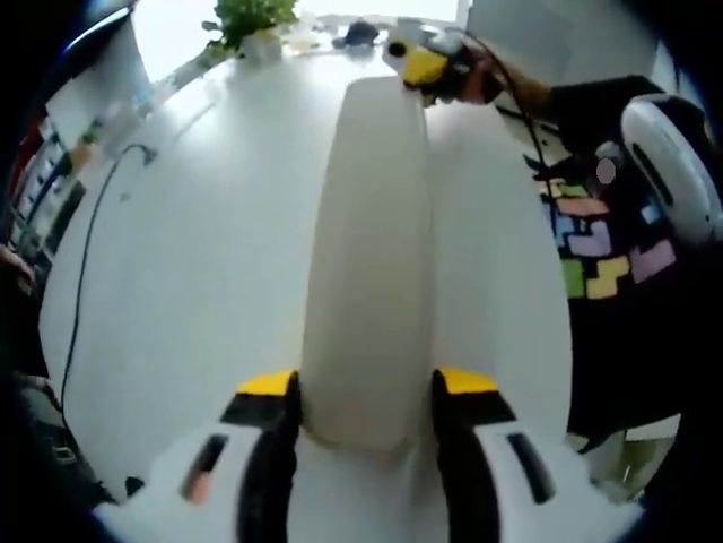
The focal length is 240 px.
The range from the camera to the surface at (520,255) is 15.6 cm.
The distance between the camera and the surface at (345,220) comes out to 11.1 cm.
The camera sees the surface at (534,313) at a depth of 13.5 cm.
The surface at (534,313) lies at a distance from the surface at (345,220) of about 14.2 cm.
The distance between the camera and the surface at (368,139) comes out to 12.1 cm.
